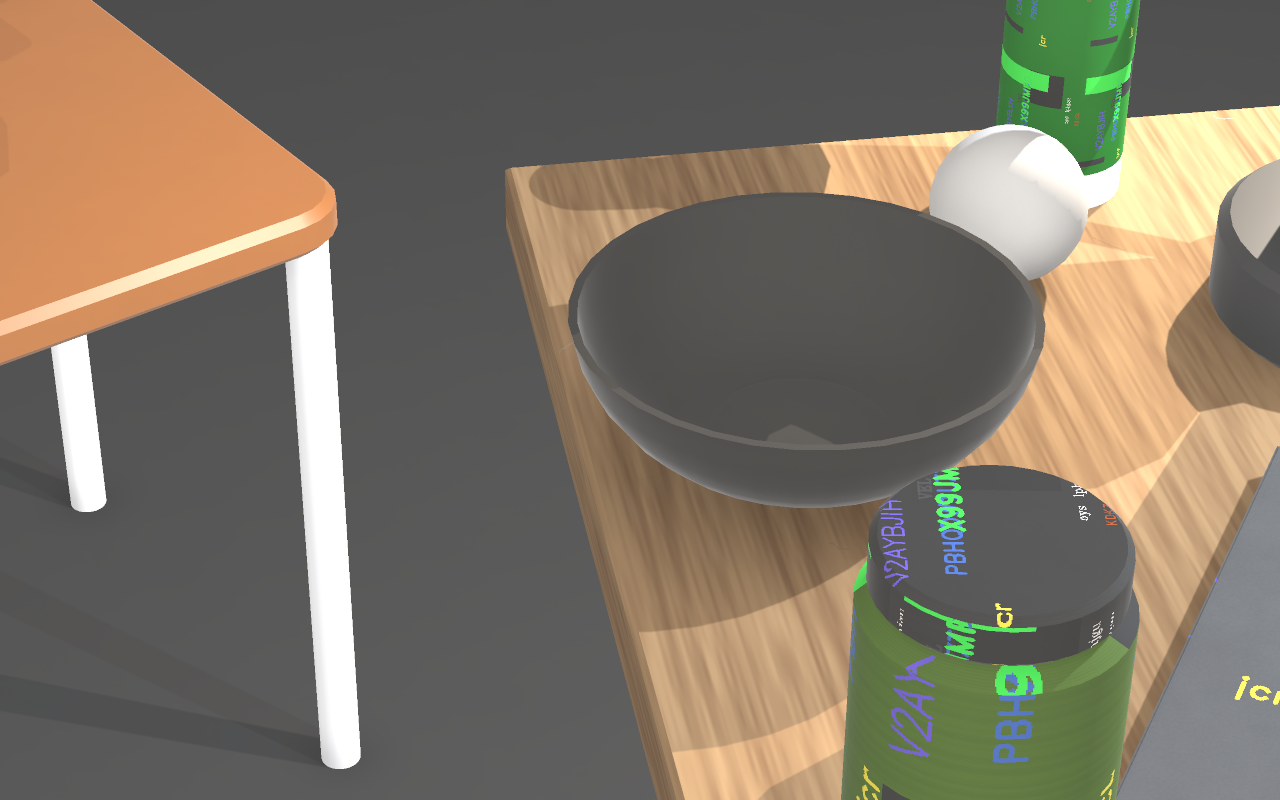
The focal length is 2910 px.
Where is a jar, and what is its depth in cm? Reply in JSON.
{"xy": [991, 642], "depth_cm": 67.8}
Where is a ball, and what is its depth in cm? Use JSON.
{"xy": [1014, 195], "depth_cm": 101.6}
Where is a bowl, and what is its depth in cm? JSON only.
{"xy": [805, 344], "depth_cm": 100.5}
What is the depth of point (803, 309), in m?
1.009
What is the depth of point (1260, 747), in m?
0.828
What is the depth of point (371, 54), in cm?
296.9
